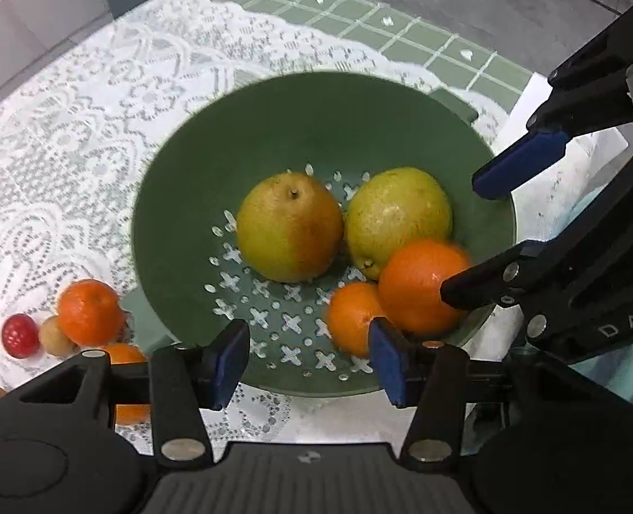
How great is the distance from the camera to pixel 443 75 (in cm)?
37.0

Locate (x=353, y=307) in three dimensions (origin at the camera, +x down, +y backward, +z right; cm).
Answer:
(2.6, -21.3, 1.9)

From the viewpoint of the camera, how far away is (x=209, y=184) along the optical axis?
0.254 meters

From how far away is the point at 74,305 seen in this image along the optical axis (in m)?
0.222

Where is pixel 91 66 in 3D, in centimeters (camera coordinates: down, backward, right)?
(-22.3, -40.9, -26.8)

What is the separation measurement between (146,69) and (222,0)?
0.530 feet

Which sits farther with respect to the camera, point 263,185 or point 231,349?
point 263,185

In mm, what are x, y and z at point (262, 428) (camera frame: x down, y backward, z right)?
(98, -225, -30)

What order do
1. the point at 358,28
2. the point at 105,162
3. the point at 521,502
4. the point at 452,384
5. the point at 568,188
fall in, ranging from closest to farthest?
the point at 521,502, the point at 452,384, the point at 568,188, the point at 105,162, the point at 358,28

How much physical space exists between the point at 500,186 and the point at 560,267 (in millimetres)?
84

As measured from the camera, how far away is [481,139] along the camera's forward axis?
0.216 m

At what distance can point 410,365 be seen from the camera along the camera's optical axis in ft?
0.348

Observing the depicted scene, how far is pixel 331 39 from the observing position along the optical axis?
40.3 centimetres

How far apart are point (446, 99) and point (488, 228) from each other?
0.084m

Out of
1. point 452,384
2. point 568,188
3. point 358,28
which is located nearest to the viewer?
point 452,384

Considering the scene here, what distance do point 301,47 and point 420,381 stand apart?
38.7cm

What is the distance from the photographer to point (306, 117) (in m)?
0.269

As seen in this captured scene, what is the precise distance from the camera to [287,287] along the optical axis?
0.873ft

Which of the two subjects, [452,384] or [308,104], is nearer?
[452,384]

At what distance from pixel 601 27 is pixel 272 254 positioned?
1.733 m

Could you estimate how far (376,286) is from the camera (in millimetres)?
222

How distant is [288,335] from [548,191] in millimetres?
227
